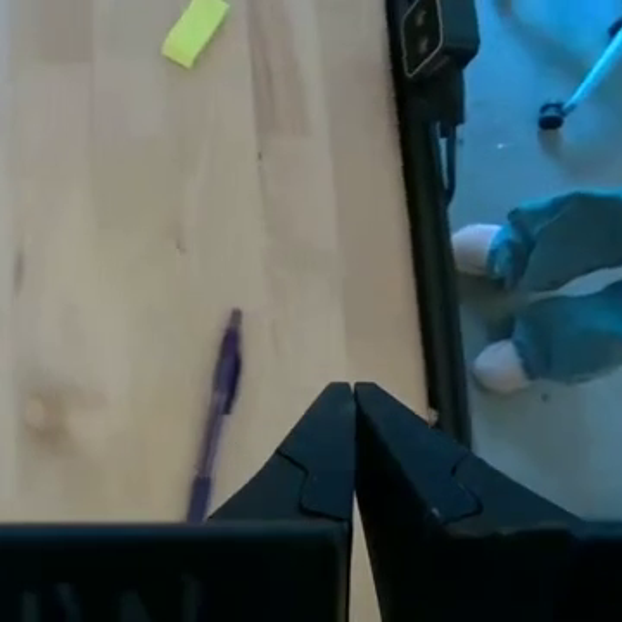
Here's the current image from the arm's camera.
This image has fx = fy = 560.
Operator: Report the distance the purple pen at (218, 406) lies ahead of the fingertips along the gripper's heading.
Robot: about 0.188 m
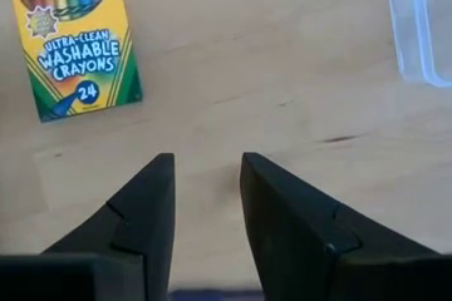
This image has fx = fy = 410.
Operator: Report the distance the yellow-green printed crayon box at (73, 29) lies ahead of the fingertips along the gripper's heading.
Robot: about 0.179 m
